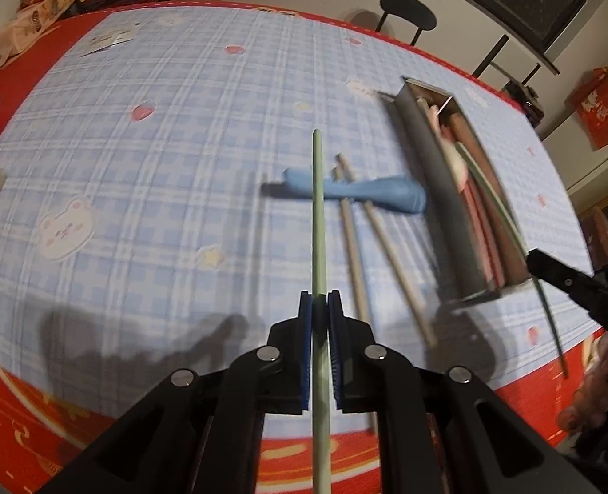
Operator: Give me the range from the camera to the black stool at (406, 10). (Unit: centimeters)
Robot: 71.9 centimeters
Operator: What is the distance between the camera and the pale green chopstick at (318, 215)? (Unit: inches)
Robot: 5.8 inches
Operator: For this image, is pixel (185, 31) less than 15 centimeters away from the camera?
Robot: No
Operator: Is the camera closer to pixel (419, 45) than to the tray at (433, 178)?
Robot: No
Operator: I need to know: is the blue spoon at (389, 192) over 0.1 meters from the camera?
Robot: Yes
